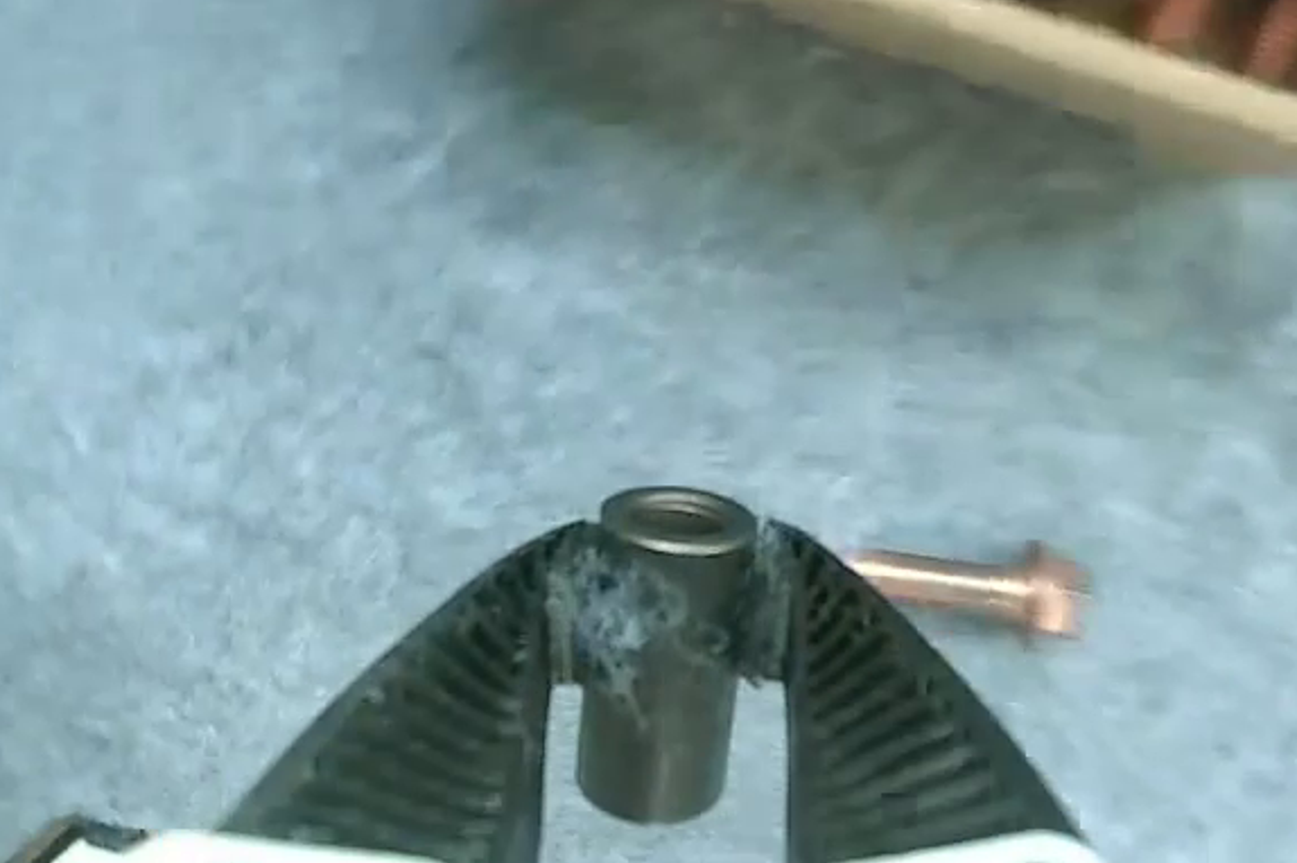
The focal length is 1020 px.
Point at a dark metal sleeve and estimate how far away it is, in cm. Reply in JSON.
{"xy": [660, 685], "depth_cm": 10.8}
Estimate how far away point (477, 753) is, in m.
0.088
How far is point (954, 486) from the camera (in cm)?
20.0
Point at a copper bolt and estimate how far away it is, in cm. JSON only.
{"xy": [965, 588], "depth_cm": 19.7}
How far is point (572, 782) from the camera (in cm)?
22.2
